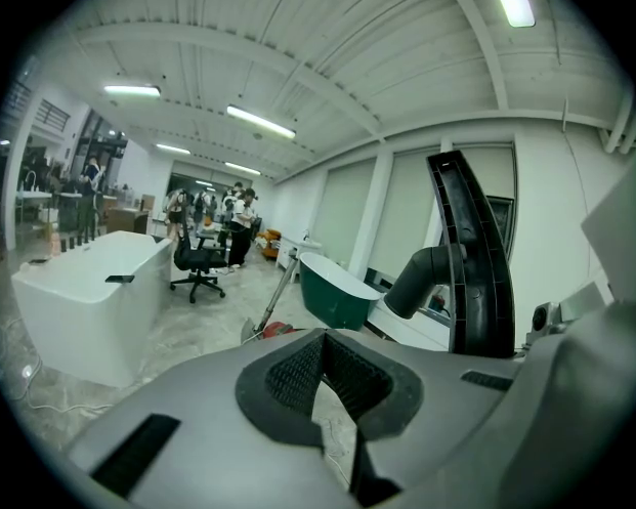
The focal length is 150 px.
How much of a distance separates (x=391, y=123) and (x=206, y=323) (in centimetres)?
327.7

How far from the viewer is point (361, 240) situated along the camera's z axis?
2192 mm

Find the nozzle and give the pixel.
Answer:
(474, 262)

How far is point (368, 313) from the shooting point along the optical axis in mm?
1631

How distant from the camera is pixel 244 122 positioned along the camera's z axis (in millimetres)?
2331

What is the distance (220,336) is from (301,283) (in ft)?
3.731

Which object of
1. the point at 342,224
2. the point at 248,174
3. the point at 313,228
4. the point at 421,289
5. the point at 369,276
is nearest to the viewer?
the point at 421,289

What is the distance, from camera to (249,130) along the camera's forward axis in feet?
8.042

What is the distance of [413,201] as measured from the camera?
1.737 metres

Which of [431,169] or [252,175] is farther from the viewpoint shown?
[252,175]

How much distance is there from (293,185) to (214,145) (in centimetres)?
270.5

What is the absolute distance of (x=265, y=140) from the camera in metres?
2.690

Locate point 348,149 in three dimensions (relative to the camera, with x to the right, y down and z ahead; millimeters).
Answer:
(560, -1963, 2501)

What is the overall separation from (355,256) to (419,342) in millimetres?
1378

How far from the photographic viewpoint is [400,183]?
1895 millimetres

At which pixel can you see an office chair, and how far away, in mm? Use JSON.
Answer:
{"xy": [203, 266], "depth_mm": 1414}

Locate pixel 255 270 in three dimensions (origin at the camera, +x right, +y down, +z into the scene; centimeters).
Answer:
(-120.8, 31.9, 287.9)

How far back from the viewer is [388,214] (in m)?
2.028

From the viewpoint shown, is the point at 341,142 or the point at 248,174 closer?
the point at 341,142
